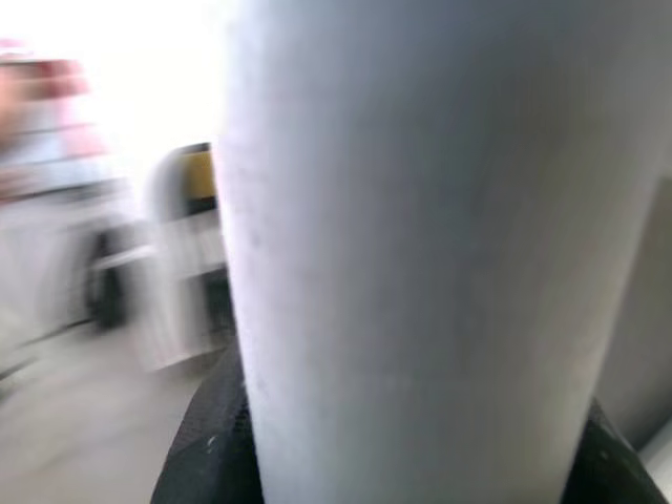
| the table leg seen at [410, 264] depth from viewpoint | 1.9 in. |
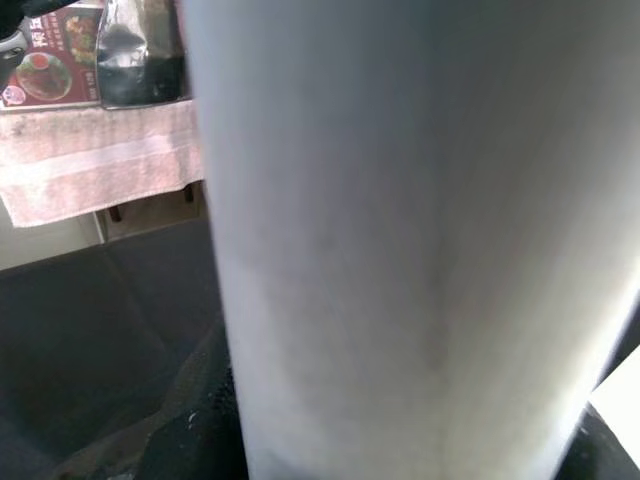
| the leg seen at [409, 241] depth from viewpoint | 1.9 in. |
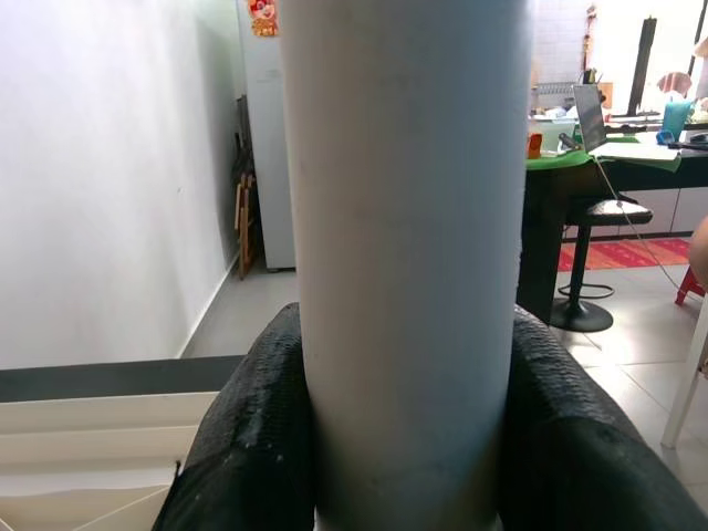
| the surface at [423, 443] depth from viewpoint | 2.4 in. |
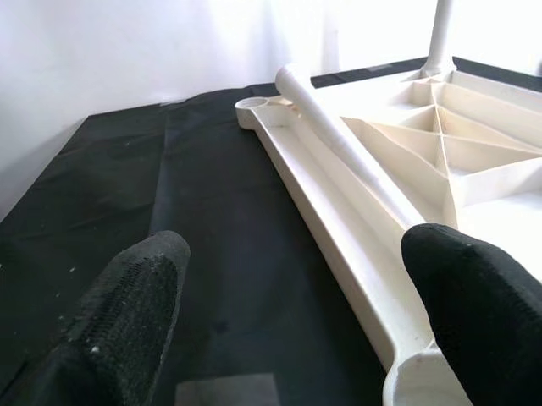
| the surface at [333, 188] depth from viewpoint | 12.3 in. |
